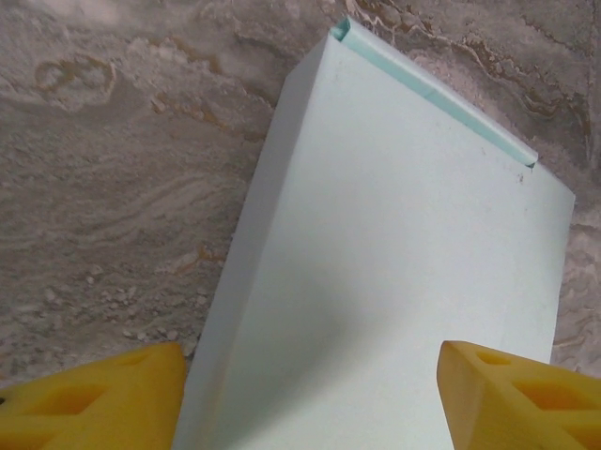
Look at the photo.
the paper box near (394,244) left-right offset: Right by 26 millimeters.
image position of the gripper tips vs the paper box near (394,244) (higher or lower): Lower.
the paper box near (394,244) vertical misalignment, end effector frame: Up by 17 millimeters.
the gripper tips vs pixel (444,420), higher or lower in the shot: Higher.
